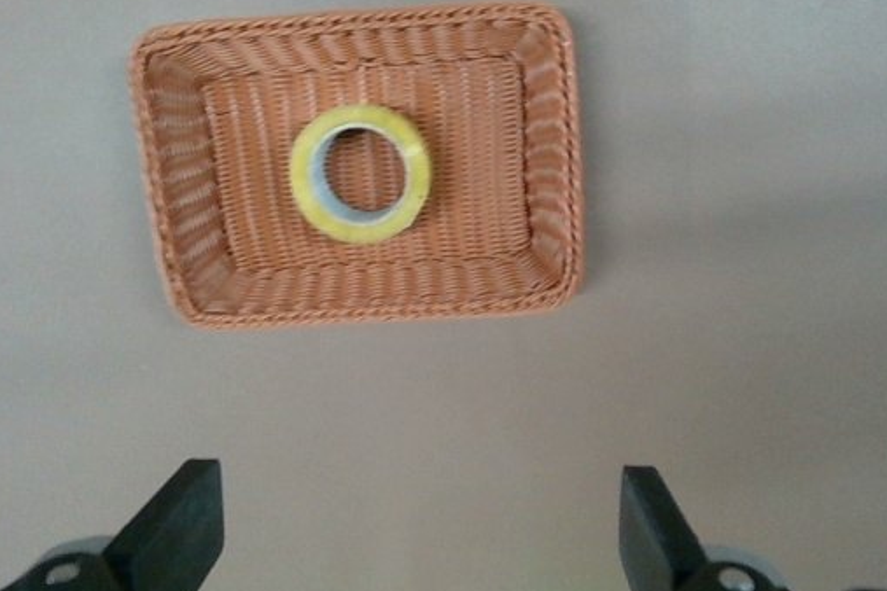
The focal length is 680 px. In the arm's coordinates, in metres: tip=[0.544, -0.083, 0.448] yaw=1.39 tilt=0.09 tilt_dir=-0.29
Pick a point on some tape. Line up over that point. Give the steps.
Tape: at (329, 214)
Spot straight below the gripper: (459, 228)
Offset right in the picture: about -0.104 m
Offset up in the picture: about 0.021 m
Picture right, in the arm's axes = (cos(yaw), sin(yaw)) = (cos(1.39), sin(1.39)) = (0.180, 0.984)
Picture up, in the arm's axes = (-sin(yaw), cos(yaw)) = (-0.984, 0.180)
Move = offset right * picture right + offset up * picture up = -0.104 * (0.180, 0.984) + 0.021 * (-0.984, 0.180) = (-0.039, -0.099) m
New position = tip + move = (0.544, -0.083) + (-0.039, -0.099) = (0.505, -0.182) m
Distance to move = sqrt((-0.039)^2 + (-0.099)^2) = 0.106 m
Already lined up (within 0.02 m)? 0.106 >= 0.02, so no
